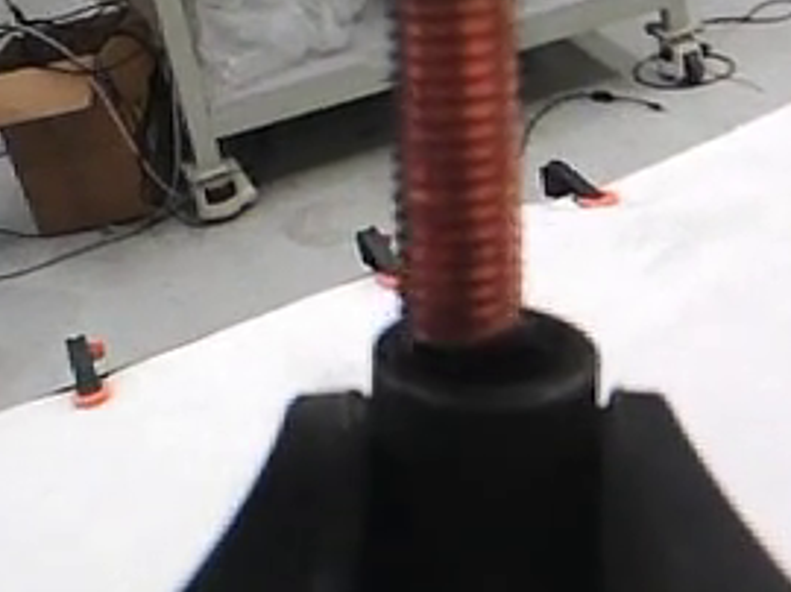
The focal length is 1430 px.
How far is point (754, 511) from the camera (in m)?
0.558
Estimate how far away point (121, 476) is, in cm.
64.2
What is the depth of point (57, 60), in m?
2.613
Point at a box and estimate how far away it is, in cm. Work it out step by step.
Location: (80, 168)
Opposite edges: (50, 25), (86, 230)
Apparent span = √((86 − 50)² + (230 − 25)²) = 208 px
Real span ≈ 38.5 cm
Depth = focal length × real span ÷ apparent span = 1430 × 38.5 ÷ 208 = 264.7 cm
